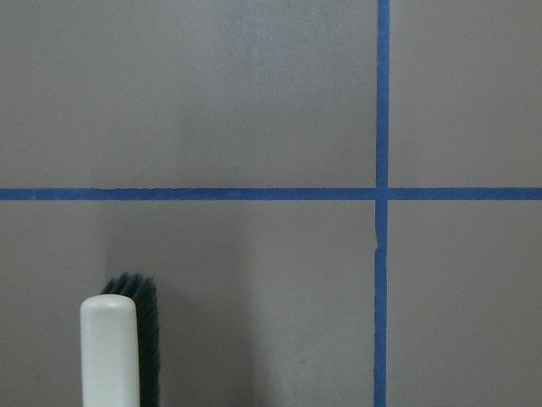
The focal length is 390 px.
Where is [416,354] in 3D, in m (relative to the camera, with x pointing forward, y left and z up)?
(0.322, -0.119, -0.126)

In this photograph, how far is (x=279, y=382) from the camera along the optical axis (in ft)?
1.067

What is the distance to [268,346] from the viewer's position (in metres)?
0.325

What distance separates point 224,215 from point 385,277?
14.1cm

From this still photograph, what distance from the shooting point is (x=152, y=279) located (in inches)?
12.79

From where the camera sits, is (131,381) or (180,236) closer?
(131,381)

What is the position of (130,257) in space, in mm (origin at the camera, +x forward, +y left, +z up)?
(325, 117, -46)

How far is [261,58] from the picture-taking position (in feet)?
1.039

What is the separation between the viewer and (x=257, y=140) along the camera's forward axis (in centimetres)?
31.9

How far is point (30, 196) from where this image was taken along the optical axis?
0.325 meters

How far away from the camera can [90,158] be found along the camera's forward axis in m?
0.323

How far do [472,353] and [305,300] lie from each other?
0.471 ft

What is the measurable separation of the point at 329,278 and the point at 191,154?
0.152 metres

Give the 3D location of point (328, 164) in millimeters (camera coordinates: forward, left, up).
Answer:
(318, -46, 31)

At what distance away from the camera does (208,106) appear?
12.55 inches

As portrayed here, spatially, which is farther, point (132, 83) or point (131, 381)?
point (132, 83)

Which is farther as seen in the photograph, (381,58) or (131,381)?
(381,58)

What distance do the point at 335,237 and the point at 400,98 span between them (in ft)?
0.405

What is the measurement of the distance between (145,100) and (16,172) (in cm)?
12.3

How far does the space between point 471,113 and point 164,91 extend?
248 millimetres

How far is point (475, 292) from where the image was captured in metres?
0.319
